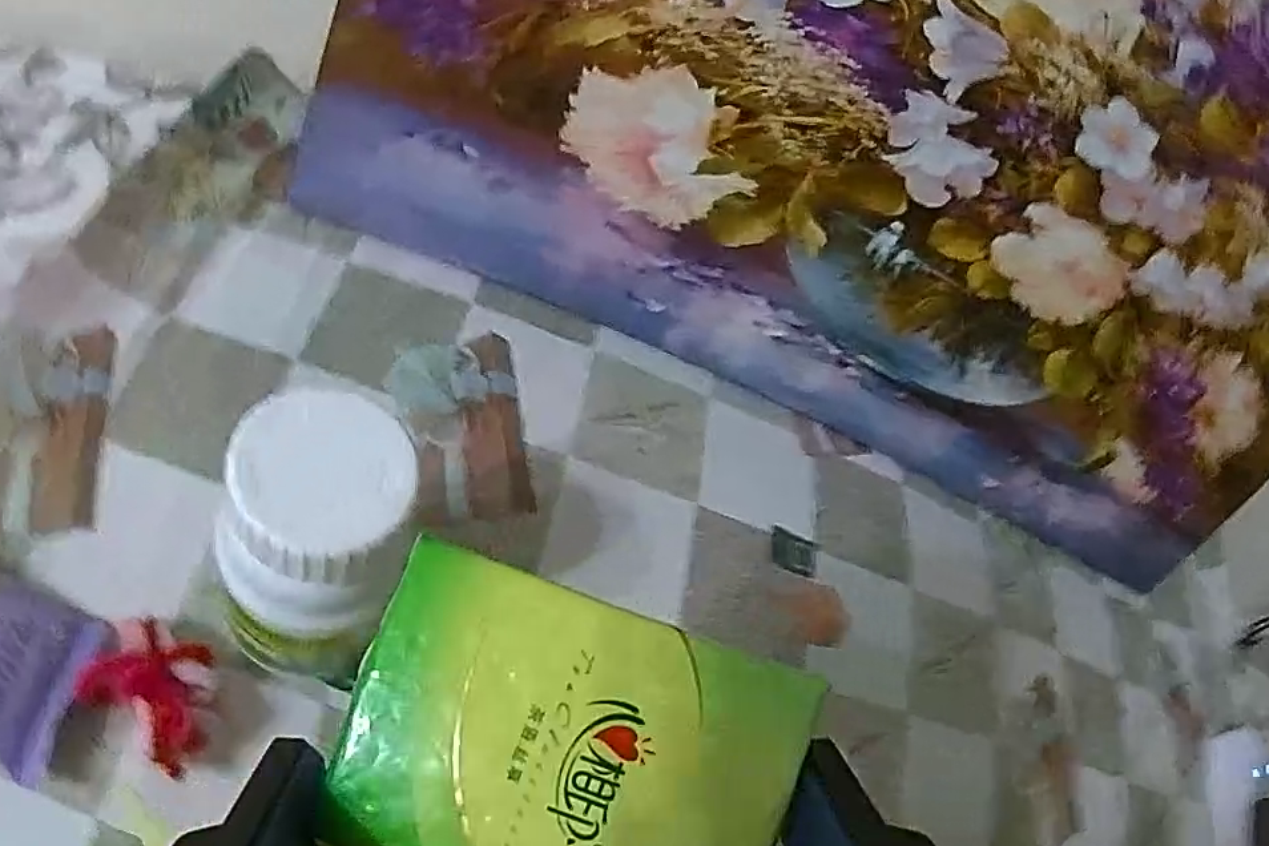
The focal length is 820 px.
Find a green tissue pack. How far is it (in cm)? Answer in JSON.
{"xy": [571, 773], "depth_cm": 10.5}
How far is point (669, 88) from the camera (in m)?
0.304
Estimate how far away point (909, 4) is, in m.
0.255
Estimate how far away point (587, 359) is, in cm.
38.4
